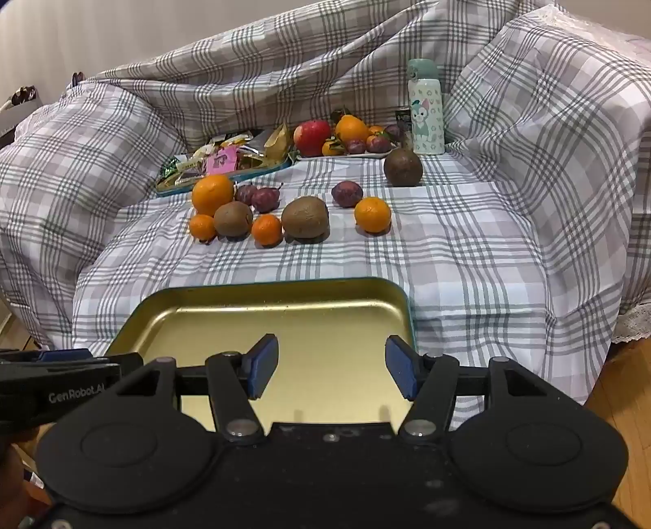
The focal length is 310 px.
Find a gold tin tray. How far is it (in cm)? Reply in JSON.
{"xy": [333, 327], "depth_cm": 29.7}
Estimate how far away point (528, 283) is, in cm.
28.0
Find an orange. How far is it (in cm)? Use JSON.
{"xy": [213, 191], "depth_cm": 43.5}
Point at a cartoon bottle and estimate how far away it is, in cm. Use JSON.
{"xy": [423, 85], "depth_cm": 47.5}
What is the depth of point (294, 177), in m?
0.53
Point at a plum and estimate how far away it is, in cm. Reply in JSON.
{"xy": [346, 193], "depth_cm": 41.0}
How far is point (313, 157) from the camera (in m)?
0.58
